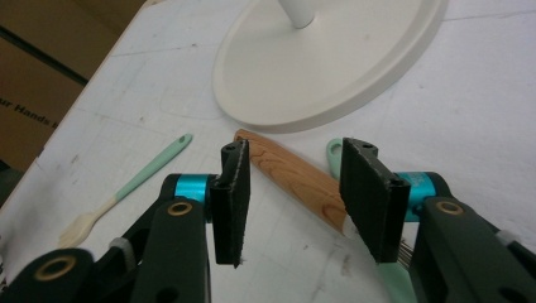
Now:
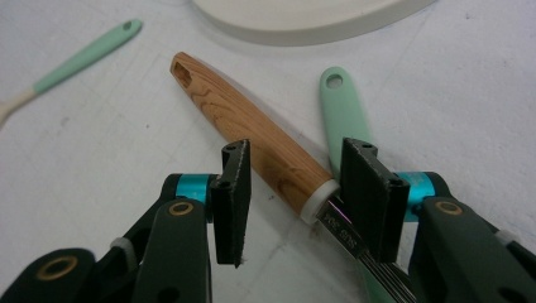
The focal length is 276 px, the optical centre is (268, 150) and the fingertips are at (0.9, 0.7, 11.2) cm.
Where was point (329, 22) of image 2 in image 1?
[324, 109]
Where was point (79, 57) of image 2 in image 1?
[148, 168]
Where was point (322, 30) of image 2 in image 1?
[321, 115]
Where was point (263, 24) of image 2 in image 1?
[280, 119]
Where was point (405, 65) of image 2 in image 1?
[385, 127]
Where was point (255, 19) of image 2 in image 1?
[274, 117]
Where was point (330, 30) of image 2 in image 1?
[326, 114]
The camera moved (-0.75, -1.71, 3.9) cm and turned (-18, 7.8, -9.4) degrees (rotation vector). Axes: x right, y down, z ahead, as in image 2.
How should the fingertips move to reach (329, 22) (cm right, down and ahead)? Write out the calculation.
In image 1: (324, 109)
Lens distortion: small
Corrected for the turn = (324, 109) rotated by (18, -7.8, 9.4) degrees = (303, 23)
Parallax in x = 303 - 329 = -26 px
Pixels from centre = 303 - 268 = 35 px
Depth = (focal length · move right - pixels from centre · move ahead) / parallax = (276 · (-0.75) - 35 · 3.9) / (-26) = (-207 - 136.5) / (-26) = -343.5 / (-26) = 13.2 cm
Right of the camera = (x - centre x) · depth / focal length = (329 - 268) · 13.2 / 276 = 2.9 cm
Down from the camera = (y - centre y) · depth / focal length = (22 - 150) · 13.2 / 276 = -6.1 cm
From the fingertips = (right, down, depth) - fingertips = (2.9, -6.1, 13.2) - (0.9, 0.7, 11.2) = (2.0, -6.8, 2.0) cm
If I closed now, would that point be between the fingertips? no
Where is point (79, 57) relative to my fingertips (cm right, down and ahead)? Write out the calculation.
In image 1: (148, 168)
Lens distortion: small
Corrected for the turn = (148, 168) rotated by (18, -7.8, 9.4) degrees = (100, 52)
Parallax in x = 100 - 79 = 21 px
Pixels from centre = 100 - 268 = -168 px
Depth = (focal length · move right - pixels from centre · move ahead) / parallax = (276 · (-0.75) - (-168) · 3.9) / 21 = (-207 - (-655.2)) / 21 = 448.2 / 21 = 21.3 cm
Right of the camera ≈ -14.8 cm
Down from the camera ≈ -7.3 cm
From the fingertips = (right, down, depth) - fingertips = (-14.8, -7.3, 21.3) - (0.9, 0.7, 11.2) = (-15.7, -8.0, 10.1) cm
If I closed now, would that point be between the fingertips? no
